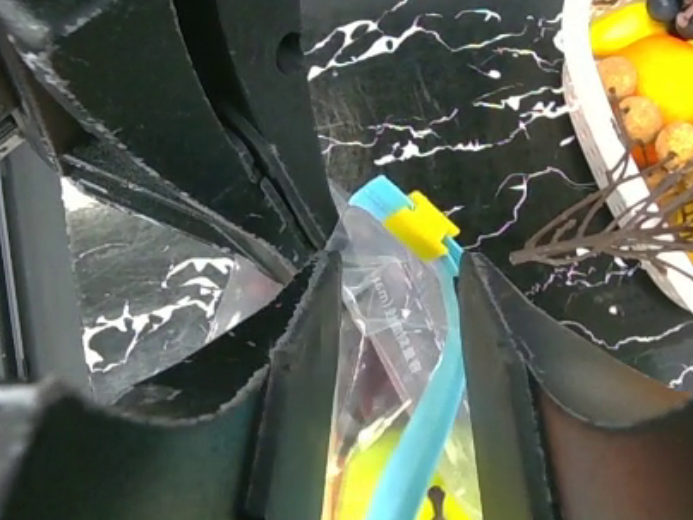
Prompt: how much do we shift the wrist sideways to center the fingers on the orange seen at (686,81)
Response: 142 millimeters to the right

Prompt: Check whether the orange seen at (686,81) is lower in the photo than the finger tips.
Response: no

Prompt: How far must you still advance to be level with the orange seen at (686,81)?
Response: 170 millimeters

